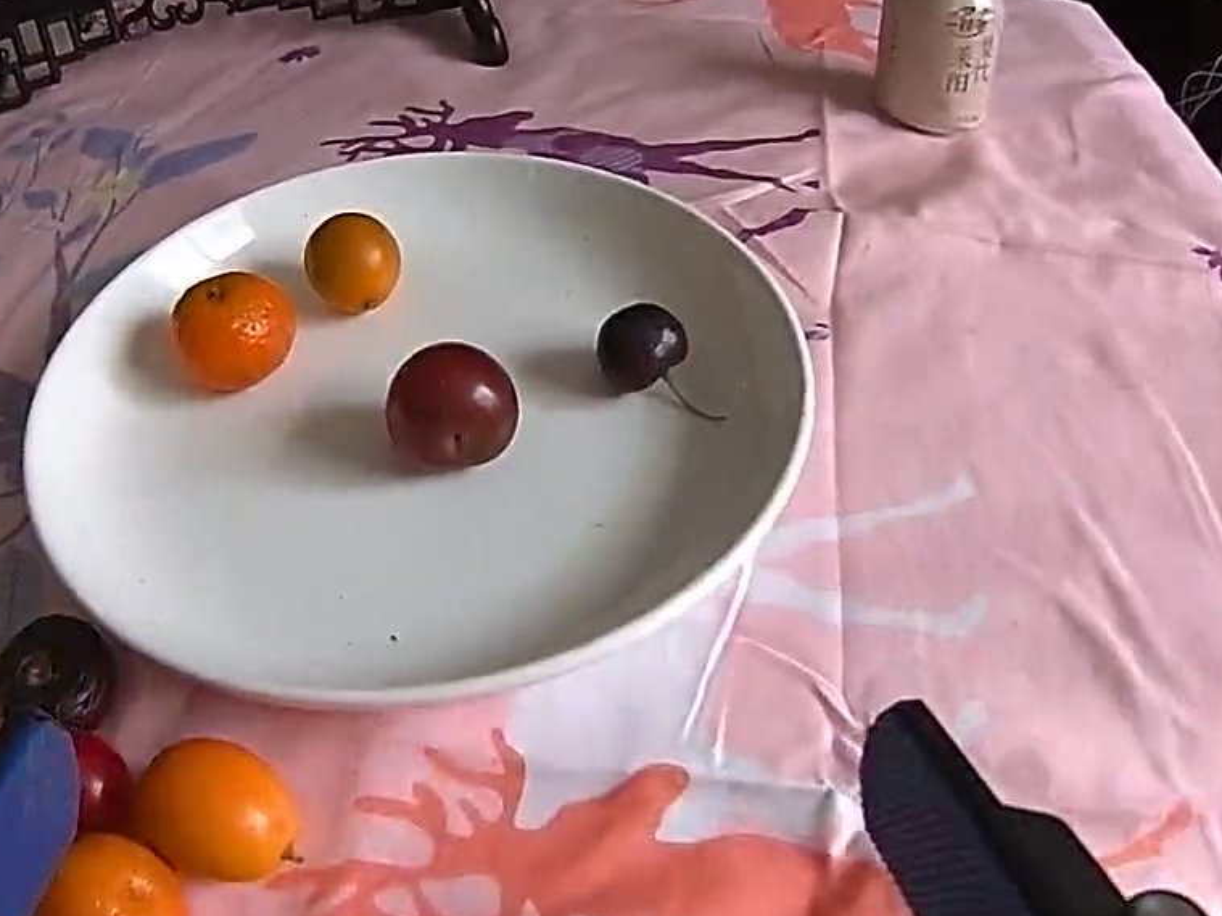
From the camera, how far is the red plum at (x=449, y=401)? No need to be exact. About 294mm
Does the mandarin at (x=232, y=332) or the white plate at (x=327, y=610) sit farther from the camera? The mandarin
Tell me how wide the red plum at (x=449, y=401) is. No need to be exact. About 40mm
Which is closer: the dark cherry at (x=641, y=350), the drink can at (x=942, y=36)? The dark cherry
